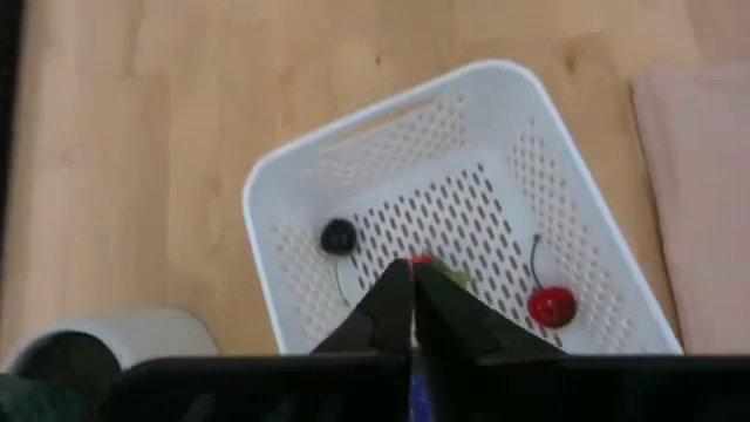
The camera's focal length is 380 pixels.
To increase the gap between the small blackish fruit at (338, 238) and the small dark red fruit at (551, 306) by moving only the small blackish fruit at (338, 238), do I sweep it right or left in the image? Return JSON.
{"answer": "left"}
Which way would you flick the small dark red fruit at (551, 306), right or left from the camera's view, to shrink its gap to the small blackish fruit at (338, 238)? Return JSON.
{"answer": "left"}
Rotating the picture 90 degrees counterclockwise, which would sit farther right, the small blackish fruit at (338, 238) or the small dark red fruit at (551, 306)? Return JSON.
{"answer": "the small dark red fruit"}
